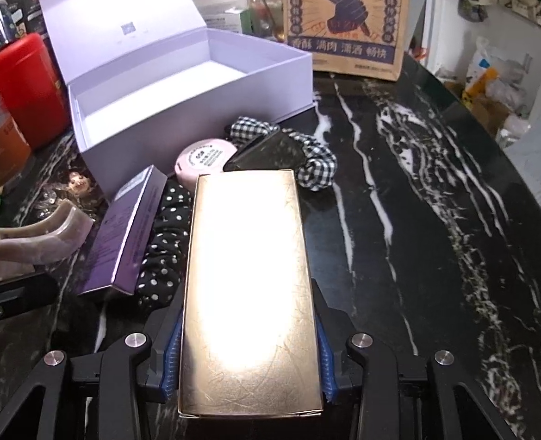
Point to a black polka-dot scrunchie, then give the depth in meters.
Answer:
[162, 259], 0.145 meters

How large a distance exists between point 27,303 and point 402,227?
0.742 ft

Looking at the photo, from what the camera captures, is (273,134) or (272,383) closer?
(272,383)

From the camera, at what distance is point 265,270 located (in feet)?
0.324

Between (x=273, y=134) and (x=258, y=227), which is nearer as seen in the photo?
(x=258, y=227)

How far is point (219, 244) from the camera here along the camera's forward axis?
10.6cm

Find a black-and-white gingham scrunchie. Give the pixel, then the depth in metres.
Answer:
(310,162), 0.184 metres

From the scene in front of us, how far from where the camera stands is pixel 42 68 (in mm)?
237

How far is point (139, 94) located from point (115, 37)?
97 millimetres

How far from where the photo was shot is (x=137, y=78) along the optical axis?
0.337m

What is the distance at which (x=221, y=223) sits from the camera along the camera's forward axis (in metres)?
0.112

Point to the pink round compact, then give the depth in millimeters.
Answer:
(205,158), 202 millimeters

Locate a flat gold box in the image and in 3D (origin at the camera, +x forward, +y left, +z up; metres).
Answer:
(251,282), at (0.096, 0.007, -0.021)

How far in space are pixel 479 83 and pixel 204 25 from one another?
1931mm

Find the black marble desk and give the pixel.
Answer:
(416,217)

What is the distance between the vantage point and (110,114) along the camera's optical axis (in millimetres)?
309

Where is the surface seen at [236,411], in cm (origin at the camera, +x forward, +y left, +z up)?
(7.1, 0.9, -5.7)

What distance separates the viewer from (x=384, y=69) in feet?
1.011

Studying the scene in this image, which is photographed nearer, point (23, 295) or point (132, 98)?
point (23, 295)

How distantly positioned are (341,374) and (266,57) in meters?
0.320

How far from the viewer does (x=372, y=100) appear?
0.288 metres

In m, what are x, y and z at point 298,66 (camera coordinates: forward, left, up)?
(0.238, -0.028, 0.142)

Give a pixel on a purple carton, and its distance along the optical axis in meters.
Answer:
(128, 236), 0.144 meters
